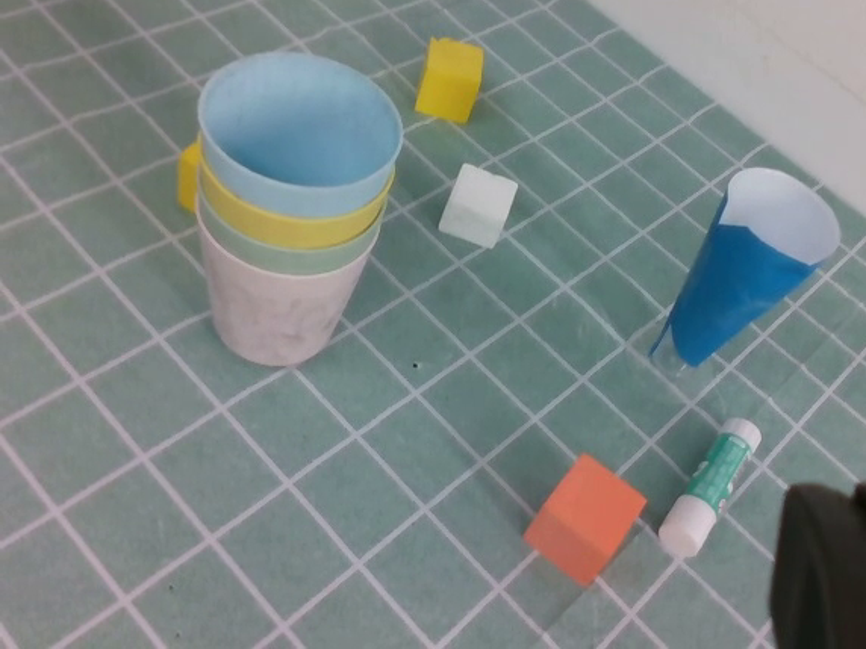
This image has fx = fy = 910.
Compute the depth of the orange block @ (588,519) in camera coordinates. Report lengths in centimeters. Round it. Around 39 cm.
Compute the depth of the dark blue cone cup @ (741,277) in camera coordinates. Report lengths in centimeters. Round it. Around 42 cm.
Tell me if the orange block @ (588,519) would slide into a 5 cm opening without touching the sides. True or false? True
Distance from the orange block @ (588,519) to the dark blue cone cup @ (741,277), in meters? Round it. Estimated: 0.13 m.
